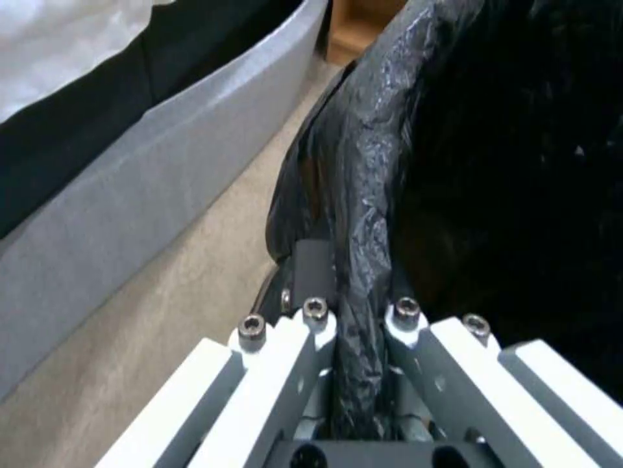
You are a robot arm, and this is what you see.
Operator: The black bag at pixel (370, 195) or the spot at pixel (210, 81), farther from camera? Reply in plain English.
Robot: the spot at pixel (210, 81)
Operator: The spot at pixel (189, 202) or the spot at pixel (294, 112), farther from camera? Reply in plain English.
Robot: the spot at pixel (294, 112)
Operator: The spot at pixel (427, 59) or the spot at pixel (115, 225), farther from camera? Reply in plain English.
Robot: the spot at pixel (115, 225)
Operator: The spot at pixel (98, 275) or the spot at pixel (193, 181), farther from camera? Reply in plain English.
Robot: the spot at pixel (193, 181)
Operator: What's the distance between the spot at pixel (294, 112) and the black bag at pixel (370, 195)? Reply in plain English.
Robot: Just about 80.7 cm.
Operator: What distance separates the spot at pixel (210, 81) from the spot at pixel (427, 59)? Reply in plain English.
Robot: The distance is about 48.3 cm.
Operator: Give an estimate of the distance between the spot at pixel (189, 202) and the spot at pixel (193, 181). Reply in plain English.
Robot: That's roughly 3.4 cm.
